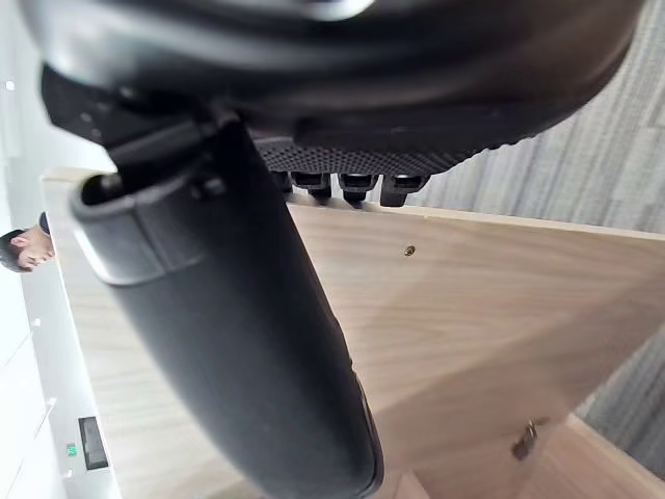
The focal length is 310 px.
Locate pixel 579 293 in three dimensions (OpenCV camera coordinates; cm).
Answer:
(21.8, 3.7, 28.4)

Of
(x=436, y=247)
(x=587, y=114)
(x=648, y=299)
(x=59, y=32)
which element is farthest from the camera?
(x=587, y=114)

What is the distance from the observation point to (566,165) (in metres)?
0.73

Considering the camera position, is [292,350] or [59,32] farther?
[292,350]

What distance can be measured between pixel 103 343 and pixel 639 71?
3.034 ft

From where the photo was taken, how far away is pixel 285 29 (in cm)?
4.0

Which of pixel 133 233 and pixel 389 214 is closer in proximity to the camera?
pixel 133 233

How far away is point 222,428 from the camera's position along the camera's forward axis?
0.201ft

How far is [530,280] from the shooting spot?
10.10 inches

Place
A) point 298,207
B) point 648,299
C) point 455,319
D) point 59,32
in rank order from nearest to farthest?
point 59,32
point 298,207
point 455,319
point 648,299

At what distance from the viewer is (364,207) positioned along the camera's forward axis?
7.21 inches

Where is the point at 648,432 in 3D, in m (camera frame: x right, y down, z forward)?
(0.601, 0.351, 0.590)

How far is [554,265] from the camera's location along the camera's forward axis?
0.25 metres

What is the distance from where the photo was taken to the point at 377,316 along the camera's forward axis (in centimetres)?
23.3

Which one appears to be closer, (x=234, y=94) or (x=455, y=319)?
(x=234, y=94)

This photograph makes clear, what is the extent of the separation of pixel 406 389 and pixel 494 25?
1.047ft

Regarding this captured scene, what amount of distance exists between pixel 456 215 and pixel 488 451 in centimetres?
46.0

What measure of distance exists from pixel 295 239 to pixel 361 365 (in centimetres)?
22.3

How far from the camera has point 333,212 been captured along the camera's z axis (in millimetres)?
177

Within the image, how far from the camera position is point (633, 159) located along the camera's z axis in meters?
0.61

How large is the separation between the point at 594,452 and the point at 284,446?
0.66m

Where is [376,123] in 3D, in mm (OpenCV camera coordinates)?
(7, -23, 55)

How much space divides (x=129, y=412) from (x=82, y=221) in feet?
0.78
